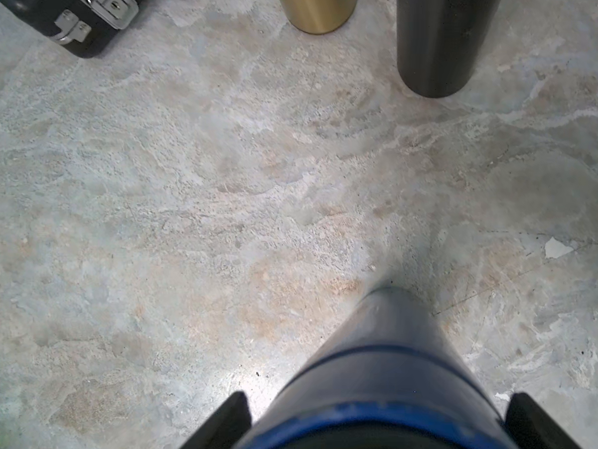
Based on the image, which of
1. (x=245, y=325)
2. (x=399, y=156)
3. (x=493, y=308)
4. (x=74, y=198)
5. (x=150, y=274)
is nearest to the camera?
(x=493, y=308)

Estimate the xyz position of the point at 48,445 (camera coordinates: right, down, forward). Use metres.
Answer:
(-0.194, 0.165, 0.322)

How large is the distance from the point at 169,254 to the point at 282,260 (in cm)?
9.7

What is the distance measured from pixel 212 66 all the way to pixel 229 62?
1.6cm

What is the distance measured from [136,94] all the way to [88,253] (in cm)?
13.5

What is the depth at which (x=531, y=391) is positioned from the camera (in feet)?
0.719

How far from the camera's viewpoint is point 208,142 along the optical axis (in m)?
0.314

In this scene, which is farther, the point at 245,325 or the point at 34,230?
the point at 34,230

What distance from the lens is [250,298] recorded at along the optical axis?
288mm

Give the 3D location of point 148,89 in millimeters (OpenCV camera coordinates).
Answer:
(-128, -112, 335)

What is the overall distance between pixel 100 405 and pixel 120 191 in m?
0.164

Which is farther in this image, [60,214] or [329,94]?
[60,214]

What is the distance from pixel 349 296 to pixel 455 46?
18.3 centimetres

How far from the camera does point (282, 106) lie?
298 mm

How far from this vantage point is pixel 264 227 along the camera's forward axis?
0.291 metres

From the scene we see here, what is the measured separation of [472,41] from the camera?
19.6 centimetres

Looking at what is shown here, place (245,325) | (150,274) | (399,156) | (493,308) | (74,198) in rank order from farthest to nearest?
(74,198) → (150,274) → (245,325) → (399,156) → (493,308)

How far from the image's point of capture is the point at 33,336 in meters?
0.337

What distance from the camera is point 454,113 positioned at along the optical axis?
25.6 cm

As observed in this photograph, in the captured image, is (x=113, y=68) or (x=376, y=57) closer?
(x=376, y=57)

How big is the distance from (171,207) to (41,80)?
0.565 ft

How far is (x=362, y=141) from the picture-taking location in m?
0.275

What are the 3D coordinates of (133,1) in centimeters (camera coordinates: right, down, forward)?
(-13.5, -17.7, 32.3)
